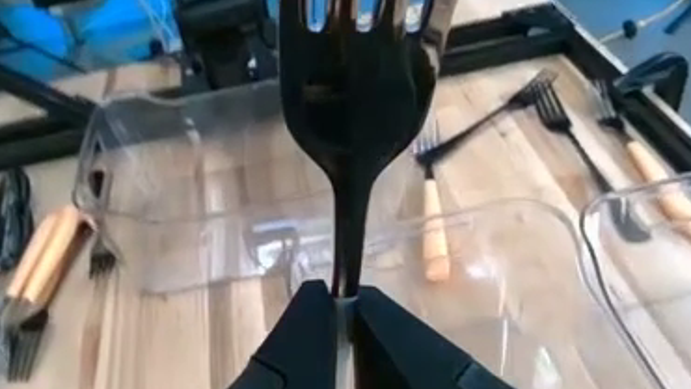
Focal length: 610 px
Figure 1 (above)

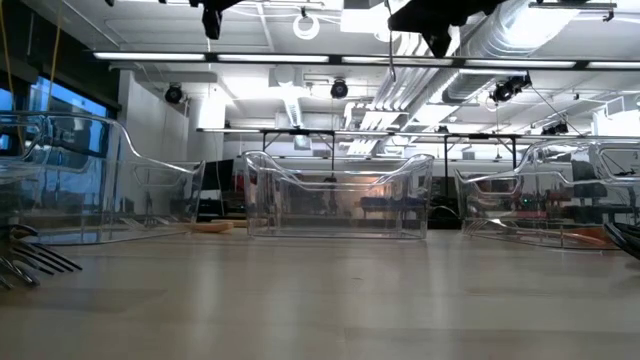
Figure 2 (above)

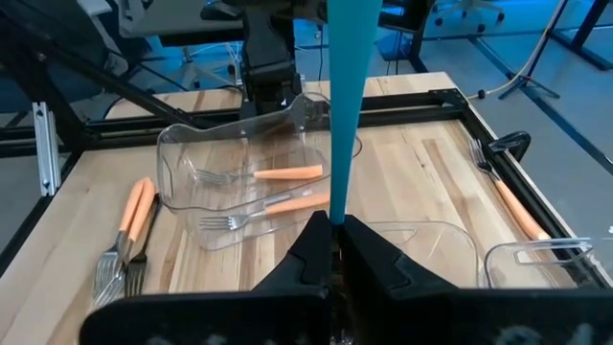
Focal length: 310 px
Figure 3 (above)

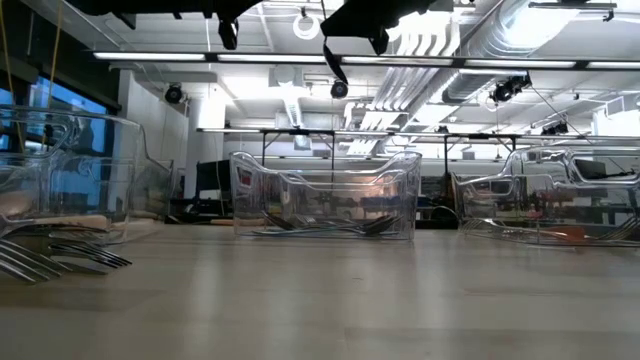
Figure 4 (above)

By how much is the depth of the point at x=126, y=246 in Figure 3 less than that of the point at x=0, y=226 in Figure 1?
13.9cm.

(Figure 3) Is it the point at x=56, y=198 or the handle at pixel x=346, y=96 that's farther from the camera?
The point at x=56, y=198.

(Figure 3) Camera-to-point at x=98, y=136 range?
58.1cm.

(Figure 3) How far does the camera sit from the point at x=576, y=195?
155.7cm.

